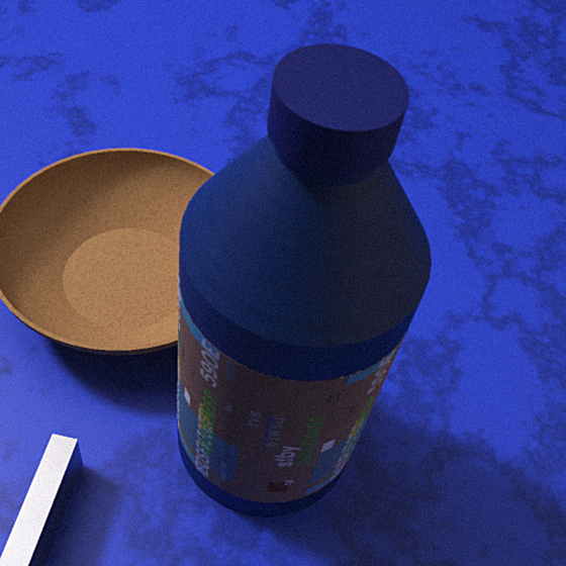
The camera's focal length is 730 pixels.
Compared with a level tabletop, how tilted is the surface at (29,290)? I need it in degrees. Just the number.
38
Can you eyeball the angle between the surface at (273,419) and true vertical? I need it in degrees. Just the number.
0
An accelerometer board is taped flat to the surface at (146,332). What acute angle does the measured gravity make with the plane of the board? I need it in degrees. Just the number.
59
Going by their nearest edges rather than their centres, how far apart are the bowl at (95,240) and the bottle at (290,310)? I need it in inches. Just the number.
0.2
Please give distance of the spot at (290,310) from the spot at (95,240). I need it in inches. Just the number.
7.3
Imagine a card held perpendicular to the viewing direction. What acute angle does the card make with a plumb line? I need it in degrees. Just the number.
52
